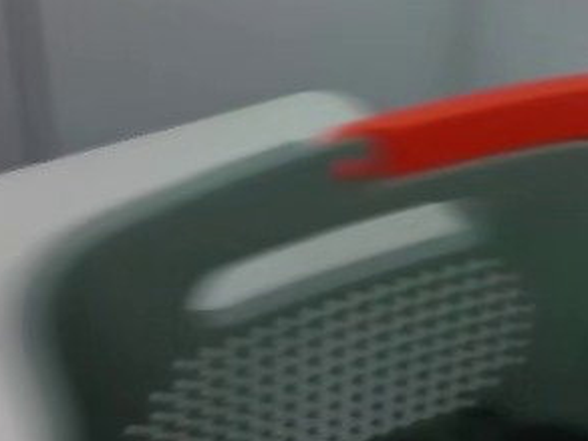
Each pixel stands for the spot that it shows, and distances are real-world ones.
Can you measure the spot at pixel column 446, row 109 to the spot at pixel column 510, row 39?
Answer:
35.7 cm
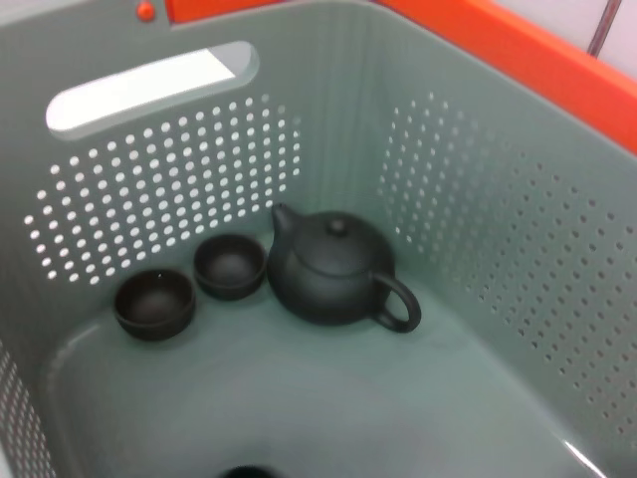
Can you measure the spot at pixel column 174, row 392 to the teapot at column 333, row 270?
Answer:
11.9 cm
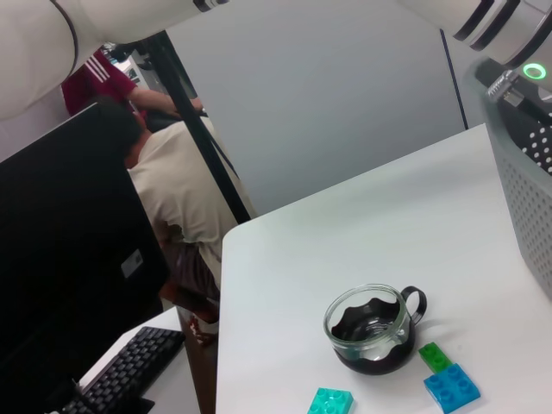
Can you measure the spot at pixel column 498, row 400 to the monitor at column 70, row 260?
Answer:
62.9 cm
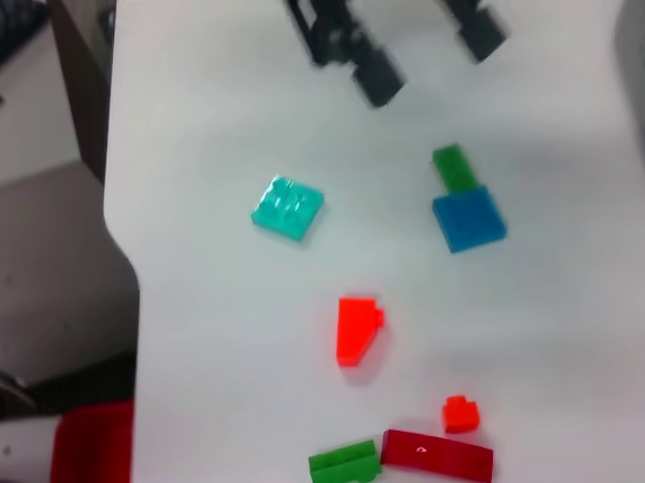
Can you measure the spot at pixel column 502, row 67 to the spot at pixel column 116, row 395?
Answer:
92.3 cm
